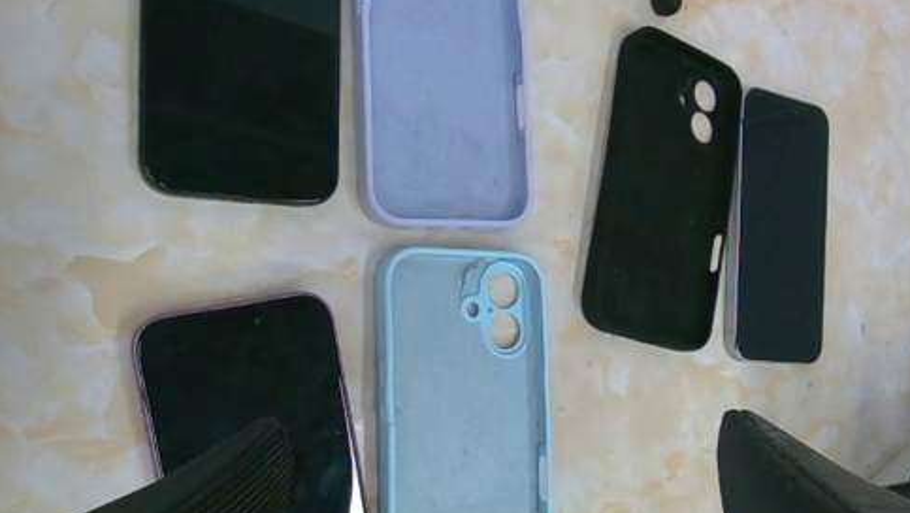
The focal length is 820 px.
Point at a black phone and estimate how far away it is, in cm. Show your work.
Location: (238, 34)
Endpoints: (140, 39), (338, 39)
Size in pixels = 338 - 140 = 198 px
Actual size ≈ 7.1 cm
Depth = focal length · actual size / size in pixels = 820 · 7.1 / 198 = 29.4 cm
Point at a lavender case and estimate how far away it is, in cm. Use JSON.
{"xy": [443, 53], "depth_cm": 34.3}
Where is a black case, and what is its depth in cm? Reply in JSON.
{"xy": [662, 185], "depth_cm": 40.3}
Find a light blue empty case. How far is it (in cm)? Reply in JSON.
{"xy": [462, 440], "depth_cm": 34.0}
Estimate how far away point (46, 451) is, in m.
0.264
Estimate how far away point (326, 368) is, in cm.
30.5
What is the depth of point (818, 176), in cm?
45.9
